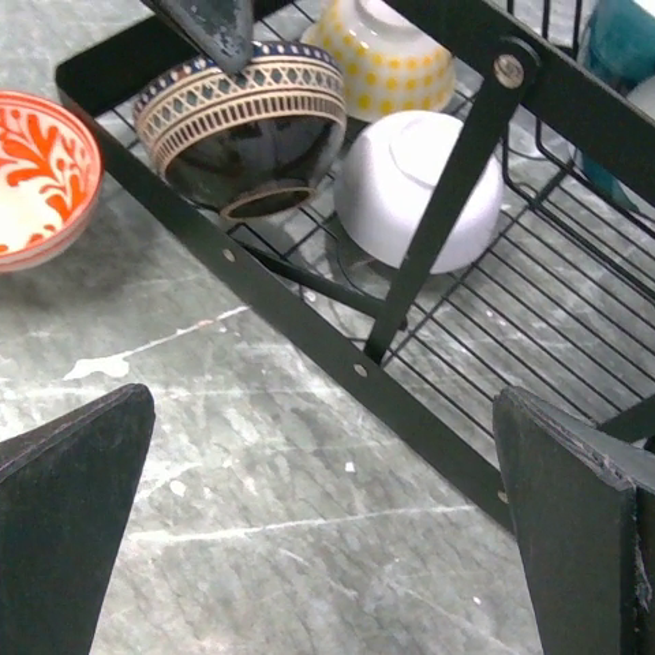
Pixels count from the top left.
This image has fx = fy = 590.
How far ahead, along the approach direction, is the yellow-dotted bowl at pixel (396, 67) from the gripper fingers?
Approx. 0.312 metres

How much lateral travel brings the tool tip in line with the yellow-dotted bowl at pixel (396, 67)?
0.039 metres right

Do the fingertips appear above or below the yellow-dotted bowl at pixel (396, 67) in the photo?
Below

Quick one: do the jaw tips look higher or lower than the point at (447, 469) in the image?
Higher

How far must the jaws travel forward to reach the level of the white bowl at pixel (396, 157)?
Approx. 0.215 metres

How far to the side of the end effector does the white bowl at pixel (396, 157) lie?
0.035 metres right

